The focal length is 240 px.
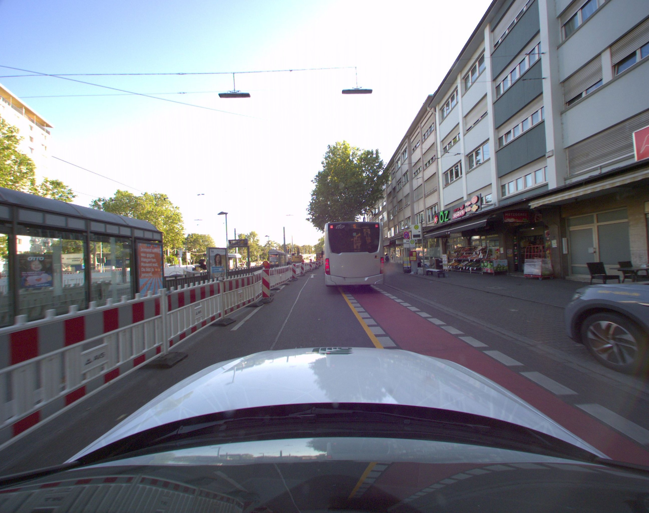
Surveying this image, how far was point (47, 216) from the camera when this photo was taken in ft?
15.8

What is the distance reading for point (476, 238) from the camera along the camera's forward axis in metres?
17.4

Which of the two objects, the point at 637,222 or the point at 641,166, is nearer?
the point at 641,166

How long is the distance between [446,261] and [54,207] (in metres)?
20.5

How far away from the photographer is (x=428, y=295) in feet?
29.9

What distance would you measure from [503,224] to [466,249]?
3.08 metres

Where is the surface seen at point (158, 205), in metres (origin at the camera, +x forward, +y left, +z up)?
(49.71, 34.86, 9.97)

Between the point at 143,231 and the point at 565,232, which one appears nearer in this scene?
the point at 143,231

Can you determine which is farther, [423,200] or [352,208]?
[352,208]

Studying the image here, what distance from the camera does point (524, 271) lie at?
11.5 m

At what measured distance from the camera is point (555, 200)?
8.46 metres

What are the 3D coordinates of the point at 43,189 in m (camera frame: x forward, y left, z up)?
(29.68, 34.86, 7.92)

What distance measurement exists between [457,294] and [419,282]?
172 inches

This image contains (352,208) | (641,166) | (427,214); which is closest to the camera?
(641,166)

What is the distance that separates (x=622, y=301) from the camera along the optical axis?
295 cm

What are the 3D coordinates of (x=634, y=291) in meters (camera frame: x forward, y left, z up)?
(2.88, -3.63, -0.42)

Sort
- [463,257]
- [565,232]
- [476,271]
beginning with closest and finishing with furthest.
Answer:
1. [565,232]
2. [476,271]
3. [463,257]

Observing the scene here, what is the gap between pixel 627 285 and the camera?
9.76ft

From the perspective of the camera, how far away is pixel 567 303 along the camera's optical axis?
3656 mm

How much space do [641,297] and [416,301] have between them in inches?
220

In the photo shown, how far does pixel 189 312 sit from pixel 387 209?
39.4m

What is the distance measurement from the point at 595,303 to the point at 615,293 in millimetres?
252

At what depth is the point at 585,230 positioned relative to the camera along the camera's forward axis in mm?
9726
